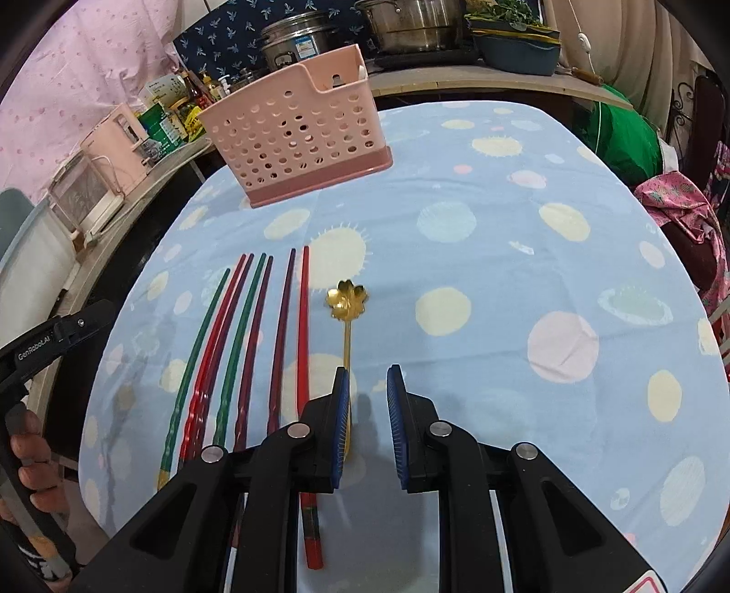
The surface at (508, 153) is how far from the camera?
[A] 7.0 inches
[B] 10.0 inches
[B]
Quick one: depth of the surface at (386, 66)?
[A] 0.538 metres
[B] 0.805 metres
[A]
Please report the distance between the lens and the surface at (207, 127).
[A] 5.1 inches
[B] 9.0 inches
[B]
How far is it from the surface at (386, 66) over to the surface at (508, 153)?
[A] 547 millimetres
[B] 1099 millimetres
[A]
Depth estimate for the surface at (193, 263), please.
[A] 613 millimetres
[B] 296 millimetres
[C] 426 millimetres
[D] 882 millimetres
[B]
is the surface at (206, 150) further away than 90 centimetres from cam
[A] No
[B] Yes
[A]
